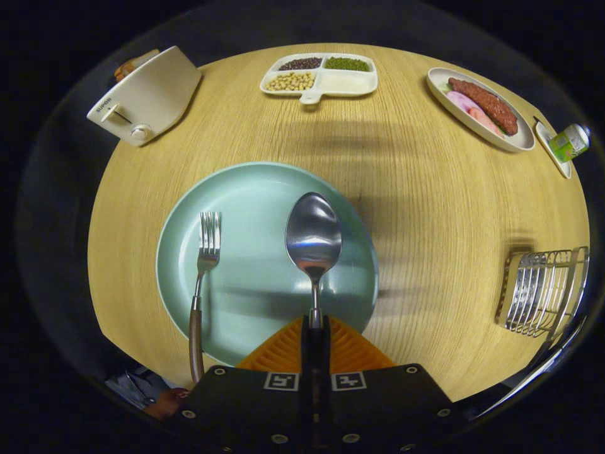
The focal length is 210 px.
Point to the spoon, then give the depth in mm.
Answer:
(314,236), 143 mm

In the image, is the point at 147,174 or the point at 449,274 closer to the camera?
the point at 449,274

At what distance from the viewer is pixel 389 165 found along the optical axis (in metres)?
0.194

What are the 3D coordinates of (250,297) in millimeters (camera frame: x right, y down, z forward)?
(-51, 77, 183)

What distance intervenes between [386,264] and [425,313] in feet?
0.238

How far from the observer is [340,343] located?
0.094 meters

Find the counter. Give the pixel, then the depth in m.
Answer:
(431,227), 0.173 m

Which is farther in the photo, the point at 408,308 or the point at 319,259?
the point at 408,308

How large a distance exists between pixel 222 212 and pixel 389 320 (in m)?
0.204

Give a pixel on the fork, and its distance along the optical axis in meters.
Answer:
(209, 254), 0.194 meters

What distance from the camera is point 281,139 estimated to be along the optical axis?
223 millimetres

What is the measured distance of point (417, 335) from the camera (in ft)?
0.506

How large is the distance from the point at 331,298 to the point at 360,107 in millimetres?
258

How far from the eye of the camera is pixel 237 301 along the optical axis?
185 millimetres

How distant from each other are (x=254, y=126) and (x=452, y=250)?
0.937 ft

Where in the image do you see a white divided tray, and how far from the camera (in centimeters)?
(312, 96), 20.4 centimeters

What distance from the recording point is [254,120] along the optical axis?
23.9cm

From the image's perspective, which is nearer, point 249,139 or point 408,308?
point 408,308

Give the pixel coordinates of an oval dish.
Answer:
[513,143]

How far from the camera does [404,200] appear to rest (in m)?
0.184

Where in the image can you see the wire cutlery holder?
[541,291]

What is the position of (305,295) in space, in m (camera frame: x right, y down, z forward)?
(0.002, 0.070, 0.175)

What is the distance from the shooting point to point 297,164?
0.212 m
